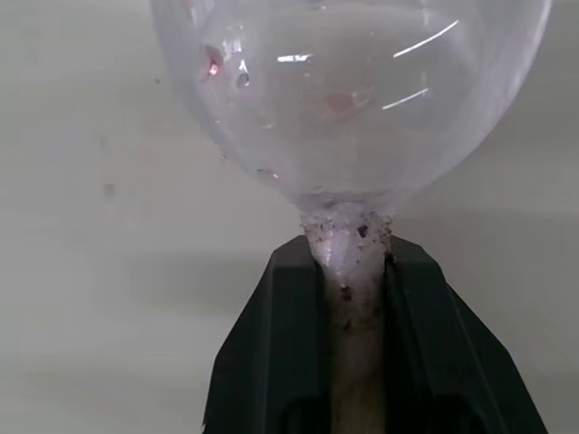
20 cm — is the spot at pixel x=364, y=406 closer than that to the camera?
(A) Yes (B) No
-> (A)
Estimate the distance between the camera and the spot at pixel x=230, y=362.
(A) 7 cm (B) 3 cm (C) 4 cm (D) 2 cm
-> (A)
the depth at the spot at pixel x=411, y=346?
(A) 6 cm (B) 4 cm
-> (A)
